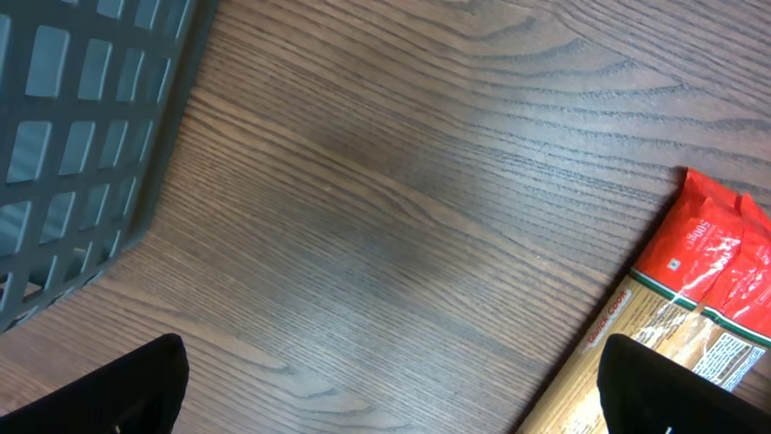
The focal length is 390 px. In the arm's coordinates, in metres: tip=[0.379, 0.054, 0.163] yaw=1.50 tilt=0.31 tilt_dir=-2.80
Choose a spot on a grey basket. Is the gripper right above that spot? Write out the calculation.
Grey basket: pixel (100, 56)
Going straight down, the gripper lands at: (418, 224)
Gap right in the image ~ -0.131 m
Gap up in the image ~ 0.087 m
Image right, in the arm's axes = (cos(yaw), sin(yaw)) = (cos(1.50), sin(1.50)) = (0.071, 0.997)
Image up, in the arm's axes = (-sin(yaw), cos(yaw)) = (-0.997, 0.071)
Move = gap right * image right + gap up * image up = -0.131 * (0.071, 0.997) + 0.087 * (-0.997, 0.071) = (-0.096, -0.124) m
Goal = tip + move = (0.379, 0.054) + (-0.096, -0.124) = (0.283, -0.070) m
Distance to move = sqrt((-0.096)**2 + (-0.124)**2) = 0.157 m
Lined up (within 0.02 m)? 0.157 >= 0.02, so no
